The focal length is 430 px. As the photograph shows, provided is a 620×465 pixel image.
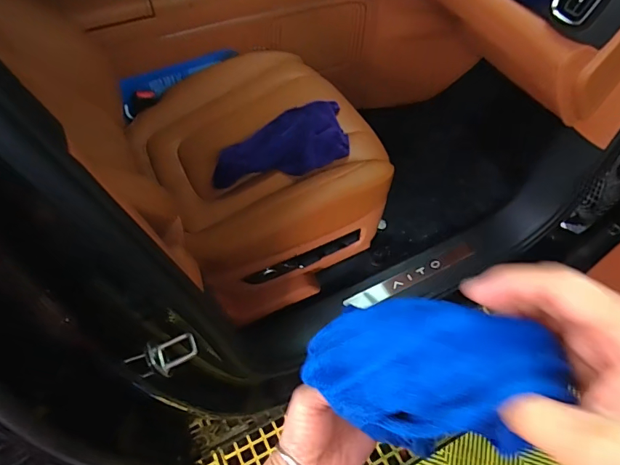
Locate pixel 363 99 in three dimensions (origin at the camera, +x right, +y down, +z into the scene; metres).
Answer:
(0.162, -0.407, 1.324)

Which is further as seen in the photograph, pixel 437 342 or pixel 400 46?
pixel 400 46

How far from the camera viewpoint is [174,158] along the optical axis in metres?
0.98

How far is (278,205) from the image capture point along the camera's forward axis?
849 millimetres

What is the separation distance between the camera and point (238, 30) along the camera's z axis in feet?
3.64

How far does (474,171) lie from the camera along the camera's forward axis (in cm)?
127.8

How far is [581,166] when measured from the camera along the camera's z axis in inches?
37.70

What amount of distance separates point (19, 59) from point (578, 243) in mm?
1384

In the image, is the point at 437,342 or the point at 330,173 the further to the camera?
the point at 330,173

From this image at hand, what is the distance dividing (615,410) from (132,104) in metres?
1.11

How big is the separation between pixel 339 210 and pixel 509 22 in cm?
46.6

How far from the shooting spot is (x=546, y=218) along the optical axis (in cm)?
104.9

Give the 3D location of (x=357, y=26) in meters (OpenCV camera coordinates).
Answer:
(0.132, -0.567, 1.192)

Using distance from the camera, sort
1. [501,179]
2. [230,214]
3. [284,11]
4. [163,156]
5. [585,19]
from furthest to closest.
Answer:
[501,179] > [284,11] > [163,156] > [230,214] > [585,19]

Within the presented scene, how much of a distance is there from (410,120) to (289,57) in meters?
0.43

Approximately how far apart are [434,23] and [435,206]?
1.689ft

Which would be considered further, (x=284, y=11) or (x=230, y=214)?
(x=284, y=11)

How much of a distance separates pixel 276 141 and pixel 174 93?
339 mm

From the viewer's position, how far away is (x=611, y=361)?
0.568 feet

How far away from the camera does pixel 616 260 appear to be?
0.78 meters

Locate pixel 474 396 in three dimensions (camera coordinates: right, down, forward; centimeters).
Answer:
(7.9, 7.8, 20.7)

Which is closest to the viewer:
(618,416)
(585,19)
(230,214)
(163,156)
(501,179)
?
(618,416)

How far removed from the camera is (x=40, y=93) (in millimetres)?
693
